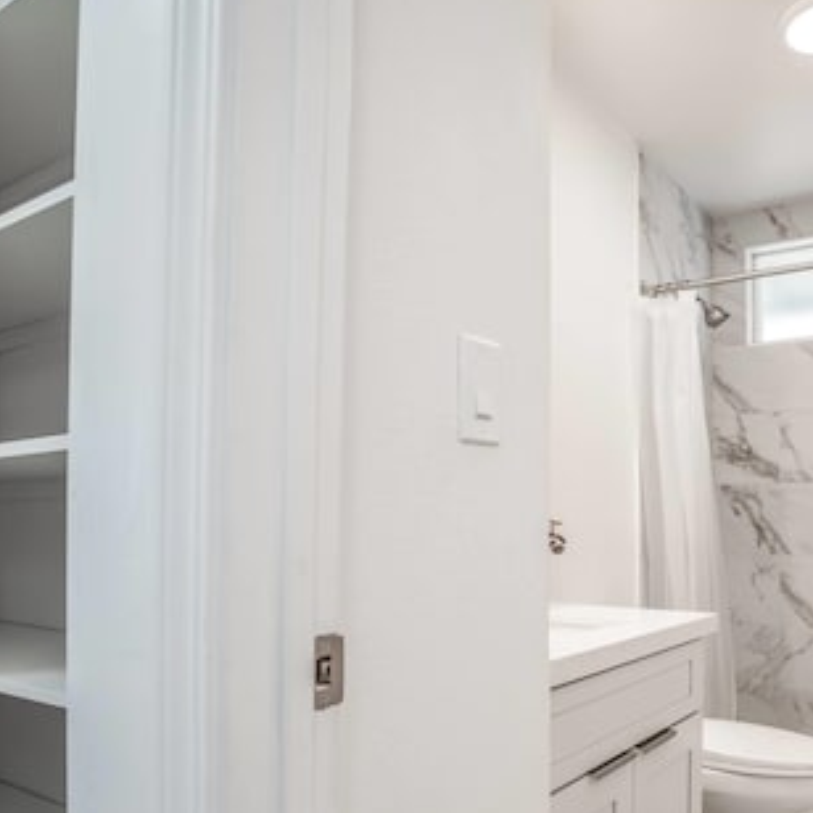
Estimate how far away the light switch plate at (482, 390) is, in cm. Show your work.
Opposite edges: (479, 335), (479, 445)
Real size ≈ 13.3 cm
Apparent size = 445 - 335 = 110 px
Focal length ≈ 780 px
Depth = focal length * real size / apparent size = 780 * 13.3 / 110 = 94.3 cm
